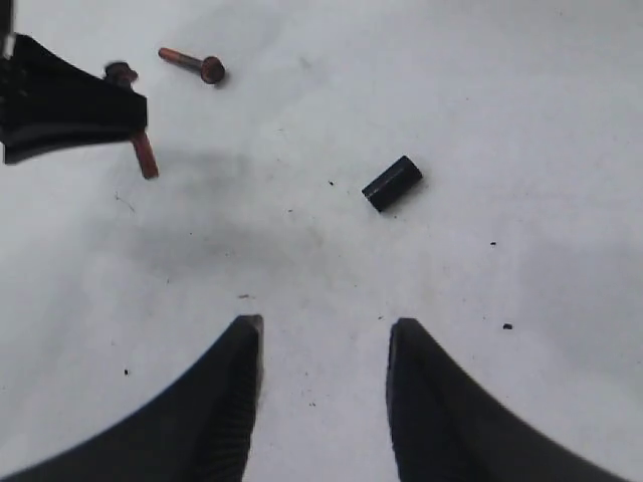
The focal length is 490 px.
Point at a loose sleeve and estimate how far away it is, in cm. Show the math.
Position in the image: (392, 182)
Edge pixels: (370, 202), (415, 165)
Span in the image = √((415 − 370)² + (202 − 165)²) = 58 px
Physical span ≈ 3.3 cm
Depth = focal length × physical span / span in the image = 490 × 3.3 / 58 = 27.9 cm
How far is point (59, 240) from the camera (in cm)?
38.6
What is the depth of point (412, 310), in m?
0.267
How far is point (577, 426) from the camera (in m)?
0.223
